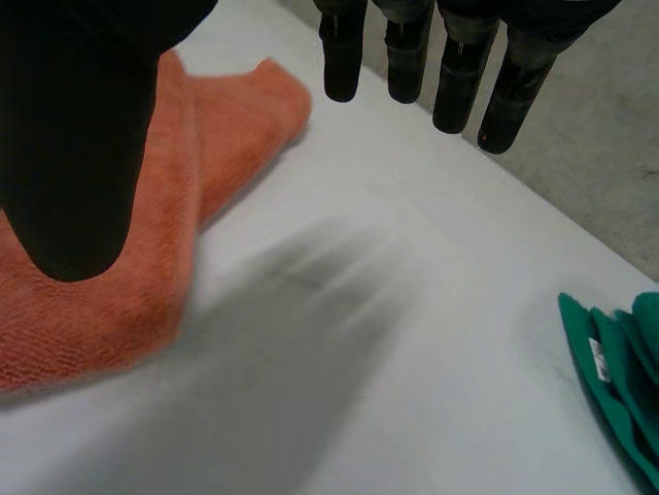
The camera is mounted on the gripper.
Please report the distance between the lens and the folded green cloth near (618, 361). Tell me briefly.
Answer: Close to 31.7 cm.
Estimate the camera's range to the spot at pixel (369, 224). Tell me briefly.
Answer: Depth: 32.7 cm.
Depth reading at the spot at pixel (400, 436)? Tell me briefly.
Answer: The spot at pixel (400, 436) sits about 20.0 cm away.
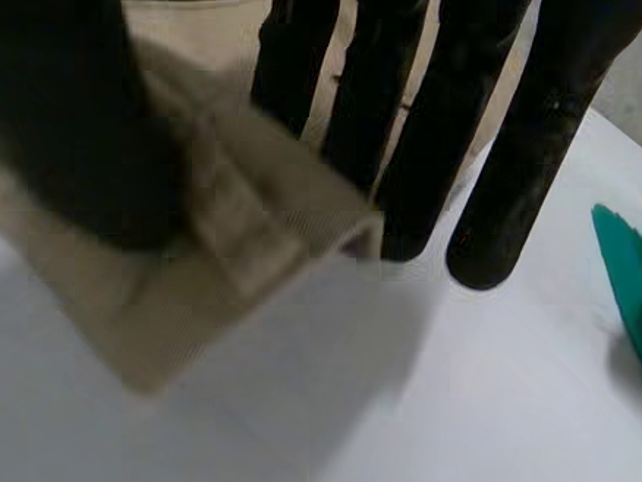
Please report the distance between the lens and the spot at pixel (547, 243). Tell me briefly.
Answer: Close to 26.7 cm.
Estimate the camera's range to the spot at pixel (145, 324). Tell me briefly.
Answer: Depth: 12.0 cm.
Depth reading at the spot at pixel (10, 302)? Tell me briefly.
Answer: The spot at pixel (10, 302) sits about 11.3 cm away.
